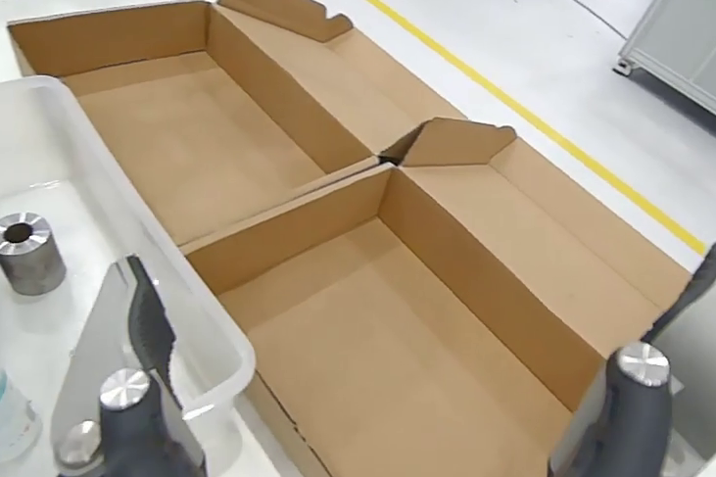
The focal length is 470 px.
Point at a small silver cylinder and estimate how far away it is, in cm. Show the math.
Location: (23, 243)
Opposite edges: (10, 215), (42, 294)
Size in pixels = sqrt((42 - 10)**2 + (294 - 215)**2) = 85 px
Physical size ~ 6.2 cm
Distance = focal length * physical size / size in pixels = 470 * 6.2 / 85 = 34.3 cm
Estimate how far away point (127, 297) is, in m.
0.102
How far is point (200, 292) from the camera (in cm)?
27.8
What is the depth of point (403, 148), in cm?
46.4
